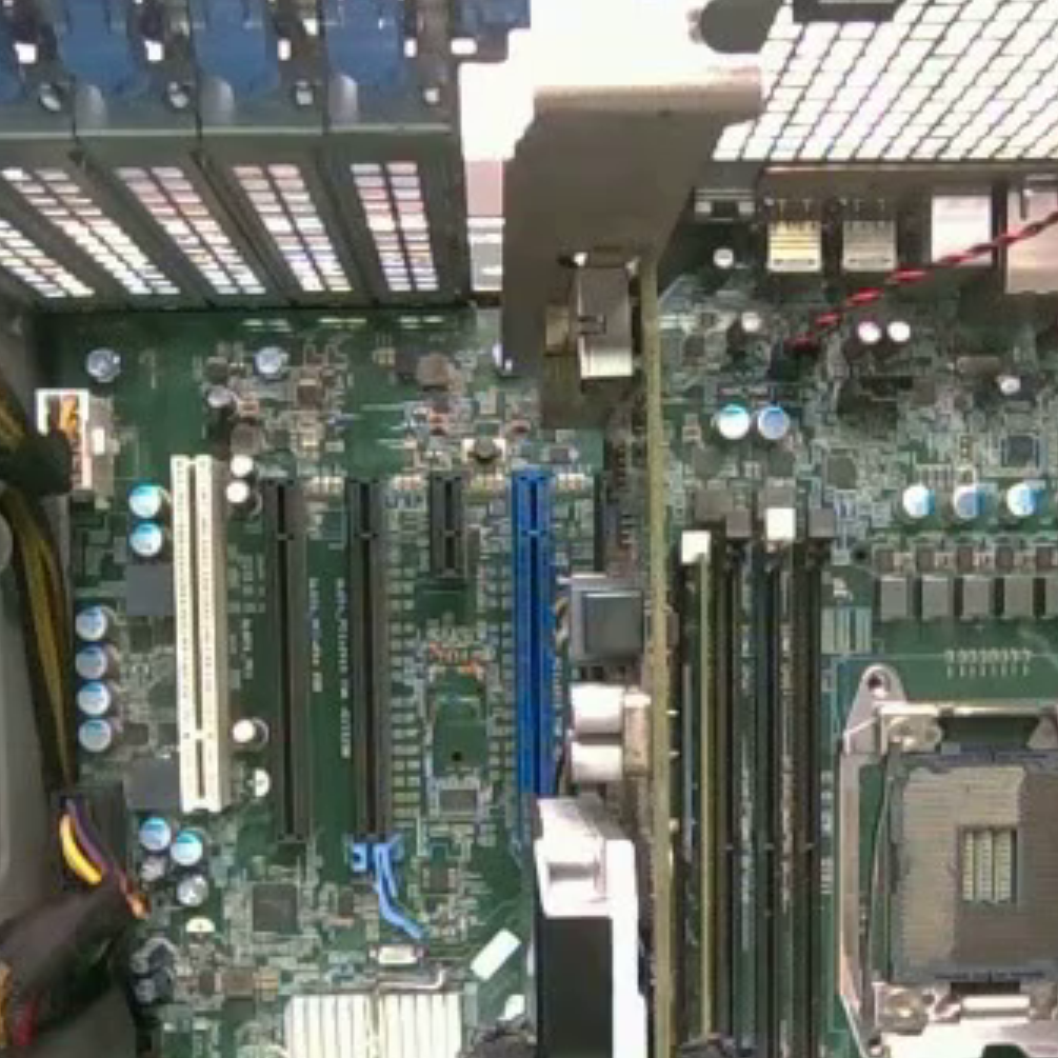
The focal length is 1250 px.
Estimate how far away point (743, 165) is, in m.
0.27
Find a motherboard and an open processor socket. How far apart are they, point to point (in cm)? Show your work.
Motherboard: pixel (418, 500), depth ≈ 31.2 cm
Open processor socket: pixel (990, 870), depth ≈ 31.9 cm
Offset across the image ≈ 17.4 cm
Depth offset = 31.9 - 31.2 = 0.7 cm
Distance = √(offset across the image² + depth offset²) = √(17.4² + 0.7²) = 17.4 cm
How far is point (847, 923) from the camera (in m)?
0.32
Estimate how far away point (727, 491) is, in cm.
31.1
